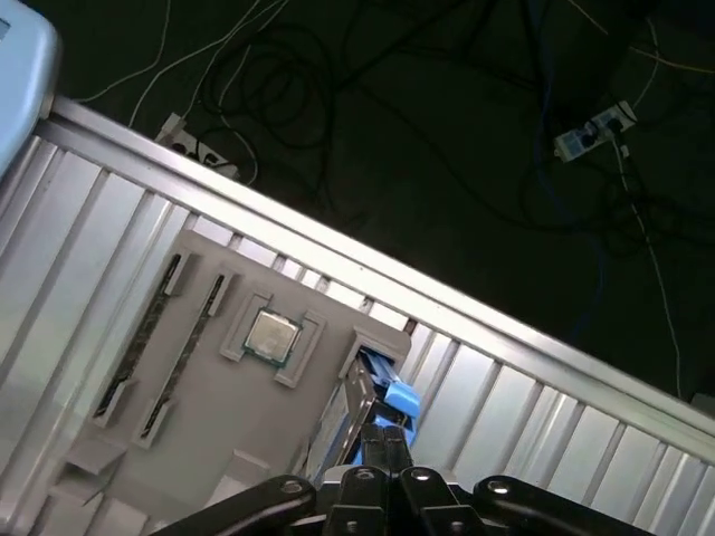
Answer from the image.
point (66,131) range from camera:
35.7 cm
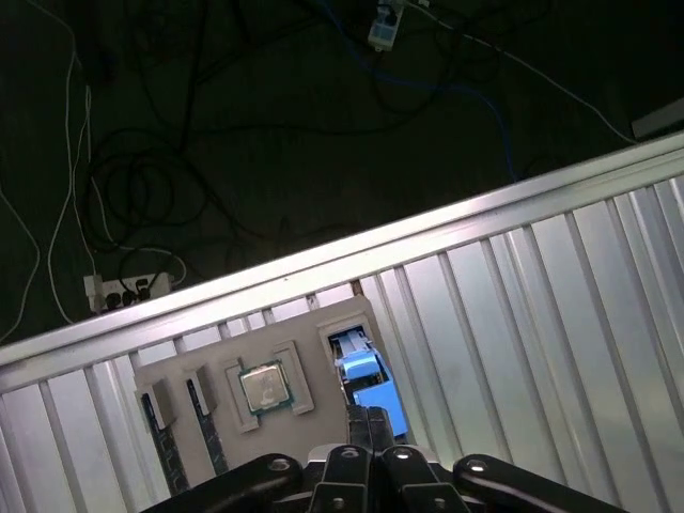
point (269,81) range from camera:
121.3 cm
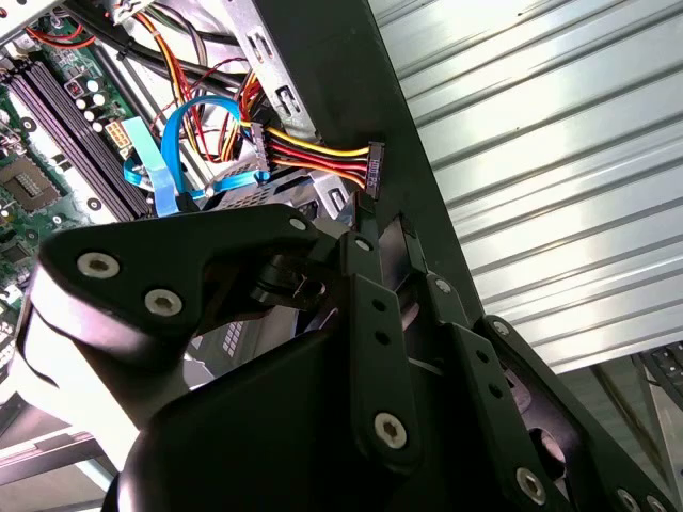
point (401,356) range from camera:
8.2 cm
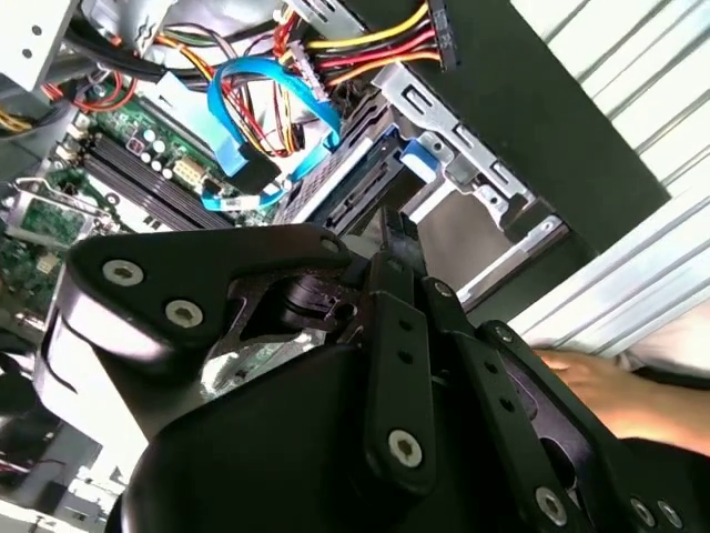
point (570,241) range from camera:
18.6 cm
